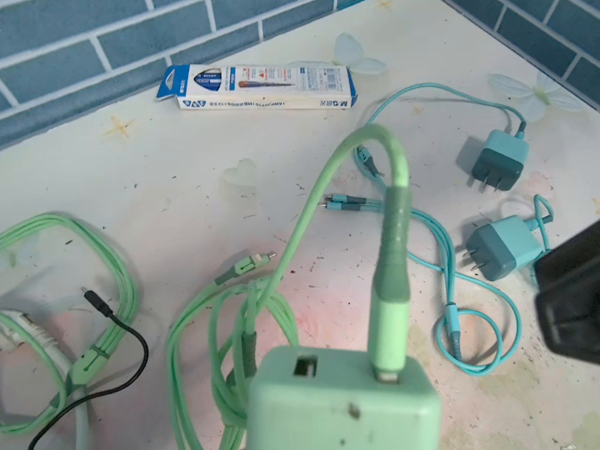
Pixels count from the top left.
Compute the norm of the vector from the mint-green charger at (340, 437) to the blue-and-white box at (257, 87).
About 14.5 inches apart.

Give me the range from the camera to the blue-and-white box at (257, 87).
Somewhere near 15.3 inches.

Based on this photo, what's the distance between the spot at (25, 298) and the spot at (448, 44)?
20.4 inches or so.

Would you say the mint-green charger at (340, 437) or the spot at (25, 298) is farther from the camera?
Probably the spot at (25, 298).

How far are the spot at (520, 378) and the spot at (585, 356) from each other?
It's about 8.3 inches.

